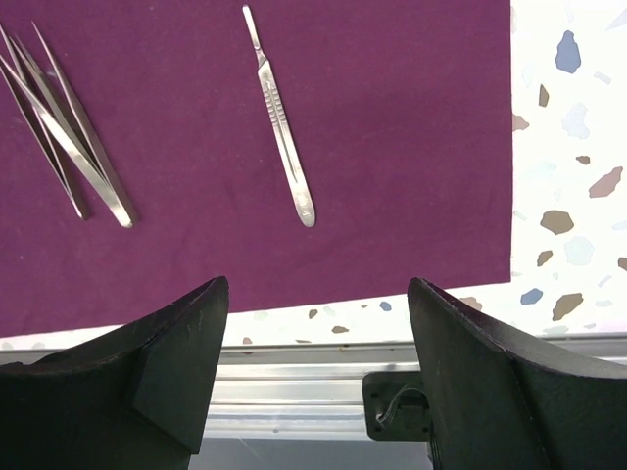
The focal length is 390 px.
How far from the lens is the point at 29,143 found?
0.263 meters

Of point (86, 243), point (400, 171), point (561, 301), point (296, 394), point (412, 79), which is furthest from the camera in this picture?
point (296, 394)

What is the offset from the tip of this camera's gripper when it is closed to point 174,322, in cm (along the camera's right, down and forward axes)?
(-3.6, 0.3, -5.2)

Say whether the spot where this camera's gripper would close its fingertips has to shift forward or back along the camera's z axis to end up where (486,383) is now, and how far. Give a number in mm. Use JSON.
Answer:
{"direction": "back", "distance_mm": 70}

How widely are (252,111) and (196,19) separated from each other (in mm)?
58

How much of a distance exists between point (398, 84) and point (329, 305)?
0.163 metres

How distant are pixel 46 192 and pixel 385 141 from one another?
0.804 ft

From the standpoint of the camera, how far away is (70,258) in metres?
0.302

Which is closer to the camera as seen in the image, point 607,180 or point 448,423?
point 448,423

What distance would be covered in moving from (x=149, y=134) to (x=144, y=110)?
0.015 meters

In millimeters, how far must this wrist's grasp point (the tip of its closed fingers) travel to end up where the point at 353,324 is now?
161

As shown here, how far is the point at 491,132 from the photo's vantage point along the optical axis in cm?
22.7

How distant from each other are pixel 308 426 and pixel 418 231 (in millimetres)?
212

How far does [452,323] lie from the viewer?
0.329 ft

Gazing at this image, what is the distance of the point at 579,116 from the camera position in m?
0.220

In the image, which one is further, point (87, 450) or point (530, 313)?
point (530, 313)

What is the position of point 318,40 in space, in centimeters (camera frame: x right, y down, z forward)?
(-0.1, -11.4, 21.7)

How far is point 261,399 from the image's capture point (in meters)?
0.345

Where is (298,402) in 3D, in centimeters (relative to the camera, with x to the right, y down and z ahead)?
(-2.0, 14.3, 34.1)

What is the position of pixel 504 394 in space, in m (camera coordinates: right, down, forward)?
(0.035, 0.029, 0.072)

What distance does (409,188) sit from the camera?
0.247 metres

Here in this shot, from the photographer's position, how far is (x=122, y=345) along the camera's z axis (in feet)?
0.270

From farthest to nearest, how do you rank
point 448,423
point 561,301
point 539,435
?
point 561,301
point 448,423
point 539,435

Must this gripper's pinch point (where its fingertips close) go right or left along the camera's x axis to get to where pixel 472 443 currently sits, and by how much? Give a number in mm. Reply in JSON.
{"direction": "right", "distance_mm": 36}

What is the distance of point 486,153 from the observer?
0.233m

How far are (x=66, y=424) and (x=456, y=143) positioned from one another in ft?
0.752
